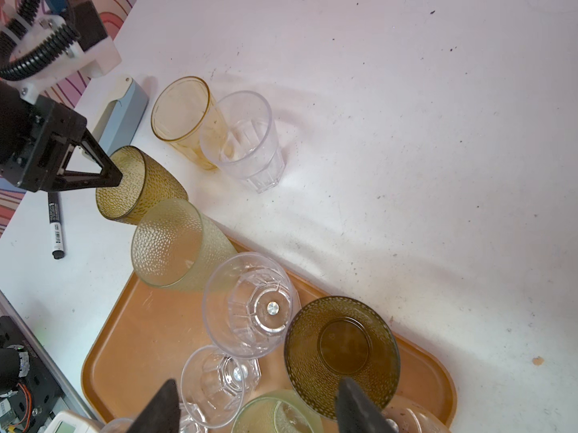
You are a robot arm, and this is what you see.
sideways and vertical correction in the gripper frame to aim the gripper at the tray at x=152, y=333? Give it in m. 0.13 left, then 0.18 down
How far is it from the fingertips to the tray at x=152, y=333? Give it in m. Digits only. 0.30
